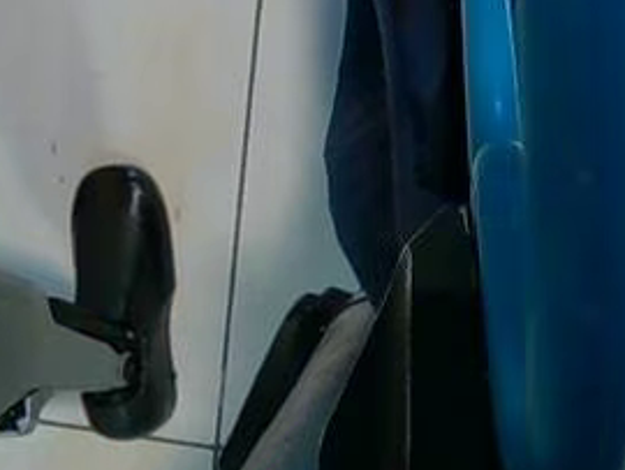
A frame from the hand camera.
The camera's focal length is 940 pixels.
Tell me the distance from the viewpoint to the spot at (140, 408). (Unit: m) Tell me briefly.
About 0.697 meters from the camera.
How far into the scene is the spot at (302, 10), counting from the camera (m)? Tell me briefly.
The spot at (302, 10) sits about 0.640 meters away.
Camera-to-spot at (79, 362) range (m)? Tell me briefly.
Estimated at 0.584 meters.
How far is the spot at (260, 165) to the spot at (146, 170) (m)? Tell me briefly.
I'd say 0.085 meters.
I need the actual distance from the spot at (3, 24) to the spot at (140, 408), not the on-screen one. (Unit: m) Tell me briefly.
Looks like 0.295 meters.
